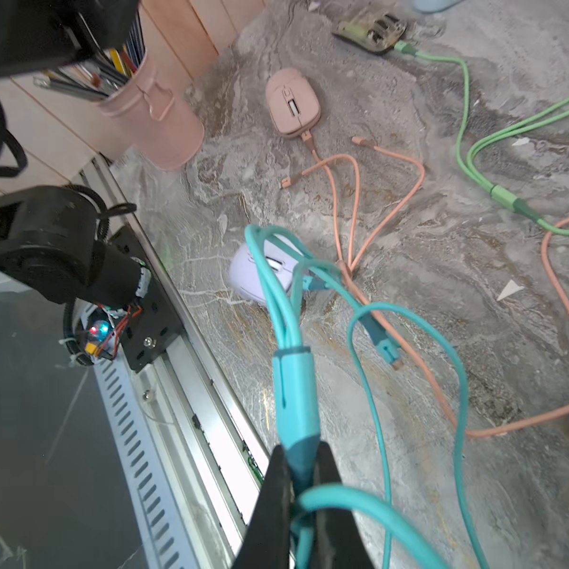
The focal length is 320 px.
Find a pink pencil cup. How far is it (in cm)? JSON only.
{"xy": [156, 124], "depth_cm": 40.3}
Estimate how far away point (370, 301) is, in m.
0.279
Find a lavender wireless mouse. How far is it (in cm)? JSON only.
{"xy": [248, 276], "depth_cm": 29.8}
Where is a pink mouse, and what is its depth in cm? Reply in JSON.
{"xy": [291, 105], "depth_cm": 37.5}
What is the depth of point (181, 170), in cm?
45.4
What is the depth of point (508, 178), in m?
0.274
